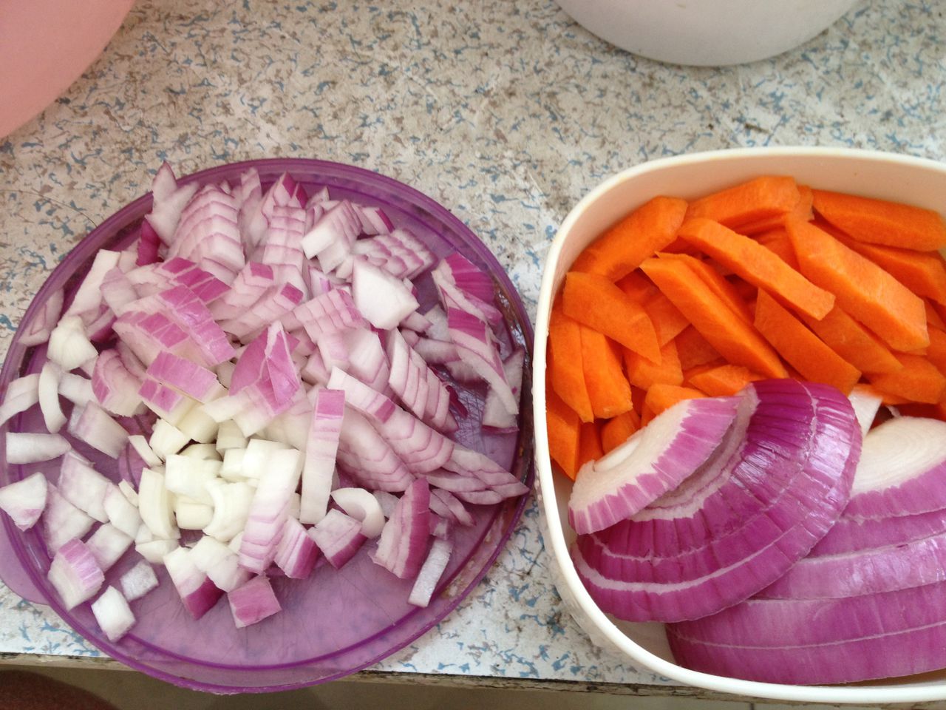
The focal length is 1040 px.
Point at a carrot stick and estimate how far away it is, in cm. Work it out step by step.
Pixel: (757, 266)
Edge pixels: (685, 222), (828, 310)
Size in the image = sqrt((828 - 685)^2 + (310 - 222)^2) = 168 px
Real size ≈ 4.5 cm
Distance = focal length * real size / size in the image = 1040 * 4.5 / 168 = 27.9 cm
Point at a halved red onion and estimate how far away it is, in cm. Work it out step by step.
Pixel: (737, 480)
Edge pixels: (615, 614), (853, 415)
Size in the image = sqrt((853 - 615)^2 + (614 - 415)^2) = 310 px
Real size ≈ 7.6 cm
Distance = focal length * real size / size in the image = 1040 * 7.6 / 310 = 25.5 cm
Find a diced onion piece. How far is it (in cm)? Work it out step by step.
Pixel: (321, 455)
Edge pixels: (310, 523), (331, 389)
Size in the image = sqrt((331 - 310)^2 + (523 - 389)^2) = 136 px
Real size ≈ 4.0 cm
Distance = focal length * real size / size in the image = 1040 * 4.0 / 136 = 30.6 cm
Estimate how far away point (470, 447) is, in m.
0.332
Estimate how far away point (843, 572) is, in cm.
25.4
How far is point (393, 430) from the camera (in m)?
0.313
